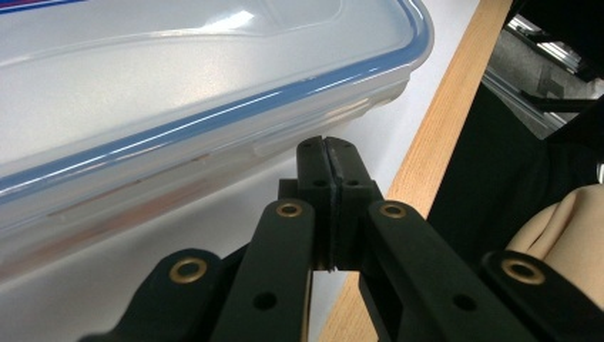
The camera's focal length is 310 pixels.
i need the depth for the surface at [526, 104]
About 114.9 centimeters
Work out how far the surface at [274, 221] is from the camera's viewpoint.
About 7.4 centimeters
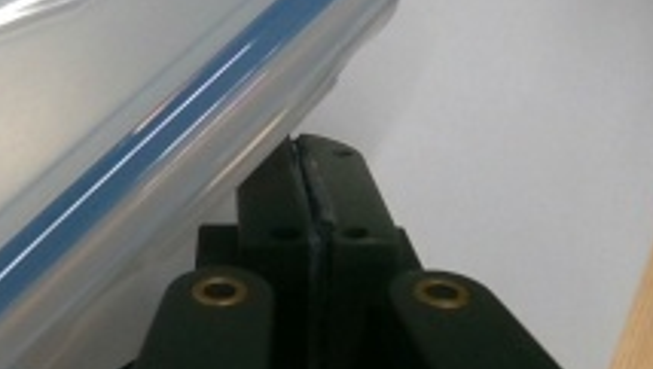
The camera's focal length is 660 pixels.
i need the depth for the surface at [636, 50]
About 21.1 centimeters
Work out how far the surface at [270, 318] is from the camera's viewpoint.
About 7.3 centimeters
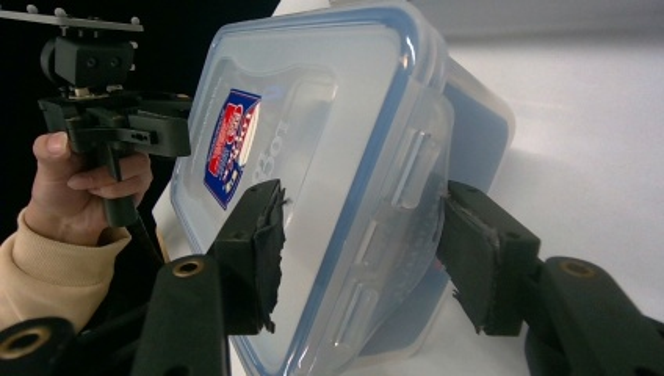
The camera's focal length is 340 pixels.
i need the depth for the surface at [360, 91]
About 9.2 centimeters
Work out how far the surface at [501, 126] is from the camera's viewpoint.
About 11.7 centimeters
